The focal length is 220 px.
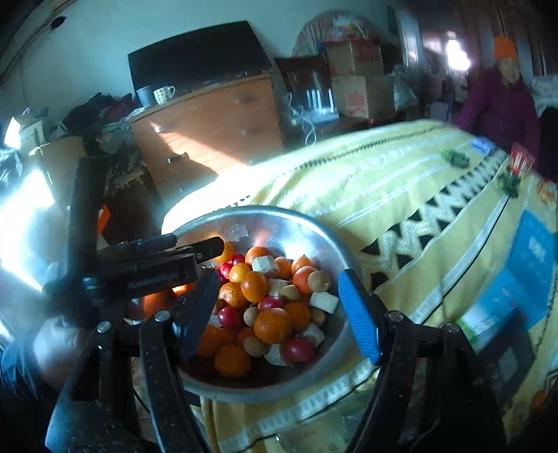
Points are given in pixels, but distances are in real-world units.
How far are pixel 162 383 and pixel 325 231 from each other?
0.943ft

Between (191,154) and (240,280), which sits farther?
(191,154)

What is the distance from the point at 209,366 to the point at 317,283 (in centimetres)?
16.6

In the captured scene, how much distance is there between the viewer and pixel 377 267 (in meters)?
0.308

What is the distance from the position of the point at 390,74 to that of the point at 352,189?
1.671 m

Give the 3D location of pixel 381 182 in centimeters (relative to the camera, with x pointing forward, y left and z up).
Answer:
(48.4, -26.3, 9.9)

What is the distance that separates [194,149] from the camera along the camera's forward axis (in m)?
1.043

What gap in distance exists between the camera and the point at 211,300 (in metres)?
0.095

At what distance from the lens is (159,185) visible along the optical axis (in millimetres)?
1062

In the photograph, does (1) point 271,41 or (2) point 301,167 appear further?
(1) point 271,41

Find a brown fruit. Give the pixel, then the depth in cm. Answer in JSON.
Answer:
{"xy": [319, 281], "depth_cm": 26.1}

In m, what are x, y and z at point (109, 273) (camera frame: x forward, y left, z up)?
(0.099, 0.102, -0.031)

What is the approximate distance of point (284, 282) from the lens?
0.915 ft

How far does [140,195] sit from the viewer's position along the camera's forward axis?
104.3cm

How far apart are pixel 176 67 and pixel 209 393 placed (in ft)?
4.546

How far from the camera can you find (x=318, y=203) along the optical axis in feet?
1.513

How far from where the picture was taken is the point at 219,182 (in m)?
0.602
